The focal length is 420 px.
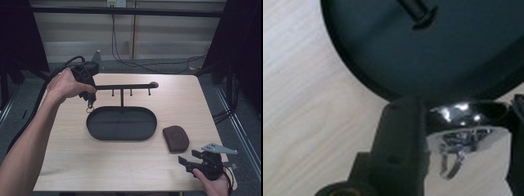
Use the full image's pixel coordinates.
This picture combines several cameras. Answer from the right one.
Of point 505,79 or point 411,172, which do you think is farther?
point 505,79

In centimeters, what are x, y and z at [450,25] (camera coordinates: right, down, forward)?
(3.9, -5.0, 28.6)

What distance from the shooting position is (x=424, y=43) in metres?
0.29

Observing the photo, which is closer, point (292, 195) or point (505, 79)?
point (505, 79)

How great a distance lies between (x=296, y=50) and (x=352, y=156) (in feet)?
0.28

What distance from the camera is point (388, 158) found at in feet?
0.26

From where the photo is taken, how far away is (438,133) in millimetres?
115

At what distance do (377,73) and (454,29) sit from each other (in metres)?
0.06

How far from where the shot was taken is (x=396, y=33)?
28.7 centimetres

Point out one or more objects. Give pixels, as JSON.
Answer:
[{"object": "small shiny metal key ring", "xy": [461, 135]}]

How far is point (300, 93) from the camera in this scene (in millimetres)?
297

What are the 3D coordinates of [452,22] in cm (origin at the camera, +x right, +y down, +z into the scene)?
(4.1, -5.2, 28.5)

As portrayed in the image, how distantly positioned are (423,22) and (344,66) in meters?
0.19

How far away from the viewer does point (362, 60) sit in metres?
0.29

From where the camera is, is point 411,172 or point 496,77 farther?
point 496,77

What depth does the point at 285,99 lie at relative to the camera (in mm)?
298

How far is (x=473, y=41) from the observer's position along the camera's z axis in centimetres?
28.9

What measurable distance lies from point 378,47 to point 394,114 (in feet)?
0.64
